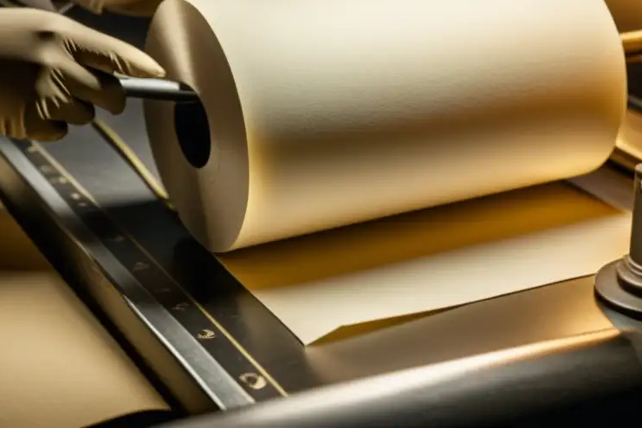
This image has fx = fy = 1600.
Find the depth of the roll of paper @ (383, 94). In m, please. -> 1.23 meters
How far does the camera sit from the latex glove @ (26, 72), in m? -> 1.31 meters
Along the viewing direction, how far away is the metal tool in hand, in m? -> 1.28 meters
Please report the distance between the lens and pixel (490, 264). In m, please. -> 1.25 meters
Pixel (42, 309) is how far from the camera, in m? -> 1.25 meters
How much distance lies between pixel (42, 309) and the metal tool in hand @ (158, 90), point to point, in m? -> 0.19 meters
